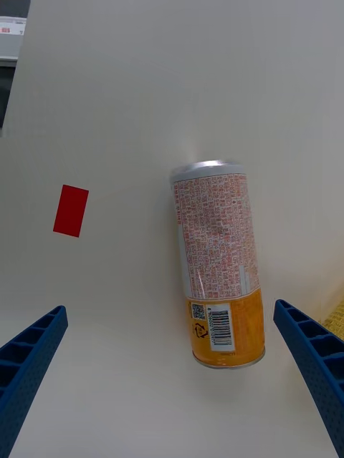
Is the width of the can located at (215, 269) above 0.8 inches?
Yes.
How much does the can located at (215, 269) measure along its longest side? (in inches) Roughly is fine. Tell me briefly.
Around 5 inches, longest side.
